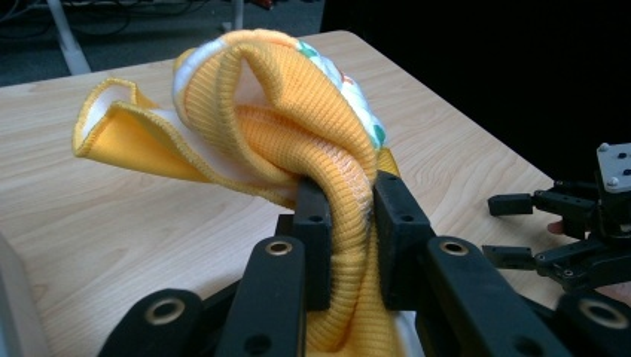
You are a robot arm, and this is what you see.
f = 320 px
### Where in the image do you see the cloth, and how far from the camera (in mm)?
<298, 121>, 91 mm

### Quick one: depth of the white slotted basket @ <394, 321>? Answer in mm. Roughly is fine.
This photo doesn't show any white slotted basket.

